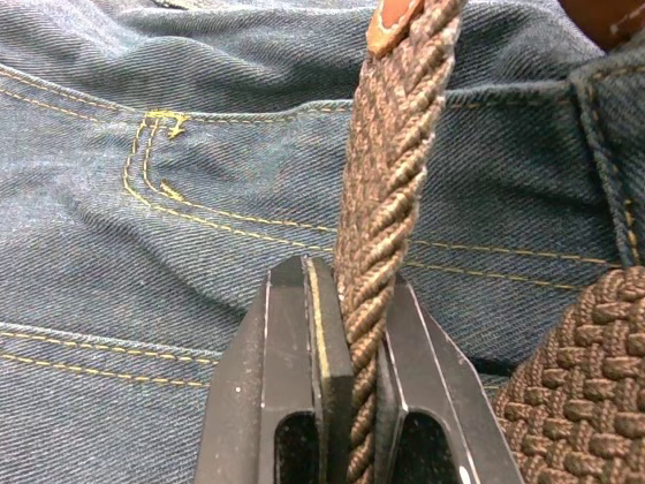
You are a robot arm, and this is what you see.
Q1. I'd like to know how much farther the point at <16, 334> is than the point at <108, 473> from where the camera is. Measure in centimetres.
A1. Something like 2.1cm.

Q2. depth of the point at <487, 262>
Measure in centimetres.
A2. I'd estimate 9.6cm.

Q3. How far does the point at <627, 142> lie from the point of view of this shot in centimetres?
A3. The camera is 8.2cm from the point at <627, 142>.

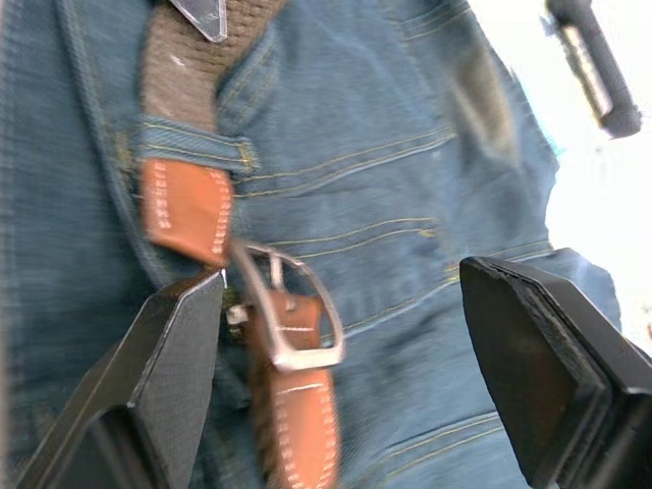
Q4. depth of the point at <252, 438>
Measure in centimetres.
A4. I'd estimate 11.1cm.

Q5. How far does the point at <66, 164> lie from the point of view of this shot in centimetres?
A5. The camera is 11.1cm from the point at <66, 164>.

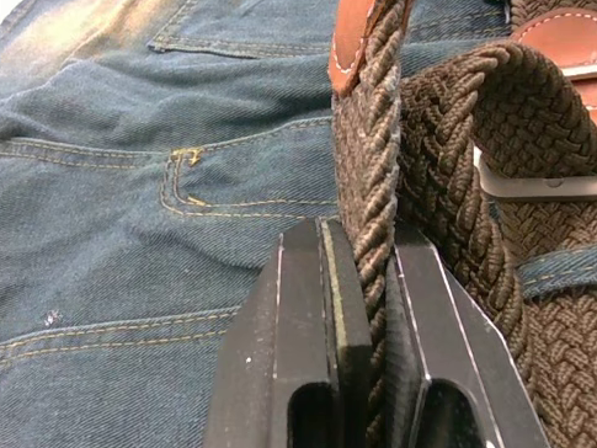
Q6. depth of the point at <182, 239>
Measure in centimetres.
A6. I'd estimate 18.8cm.

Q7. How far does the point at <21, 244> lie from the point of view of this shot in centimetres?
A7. The camera is 22.2cm from the point at <21, 244>.

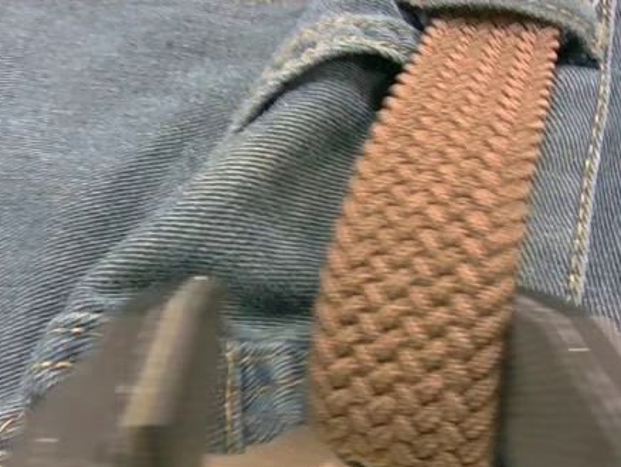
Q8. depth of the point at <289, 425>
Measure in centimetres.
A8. I'd estimate 9.5cm.

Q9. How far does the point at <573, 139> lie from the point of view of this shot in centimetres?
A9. The camera is 11.5cm from the point at <573, 139>.

